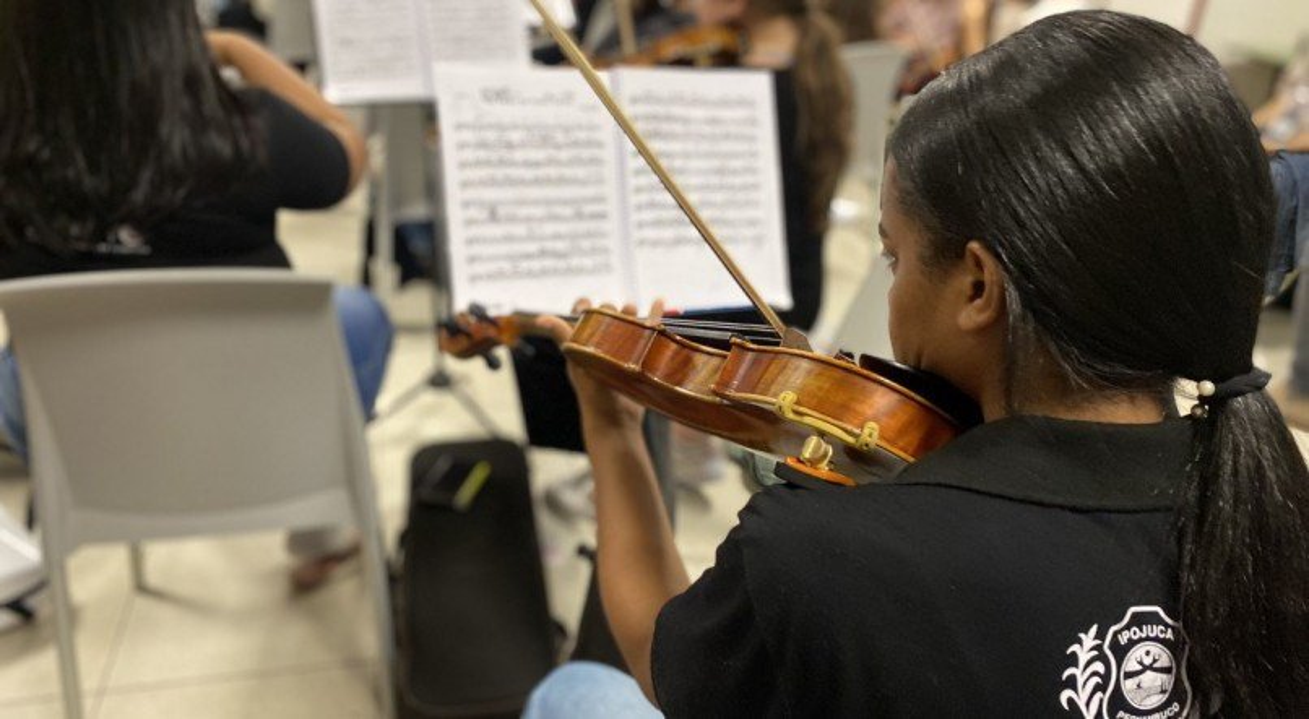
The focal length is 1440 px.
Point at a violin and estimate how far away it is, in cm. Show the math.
Pixel: (752, 390)
Edges: (445, 327), (957, 434)
Size in the image = √((957 − 445)² + (434 − 327)²) = 523 px
Physical size ≈ 45.1 cm
Depth = focal length × physical size / size in the image = 1440 × 45.1 / 523 = 124.2 cm
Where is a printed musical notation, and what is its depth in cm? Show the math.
Pixel: (603, 193)
Edges: (447, 180), (778, 193)
Size in the image = √((778 − 447)² + (193 − 180)²) = 331 px
Physical size ≈ 40.8 cm
Depth = focal length × physical size / size in the image = 1440 × 40.8 / 331 = 177.5 cm
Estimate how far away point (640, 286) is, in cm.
180.0
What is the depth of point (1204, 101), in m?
1.015
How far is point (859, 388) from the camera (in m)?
1.161
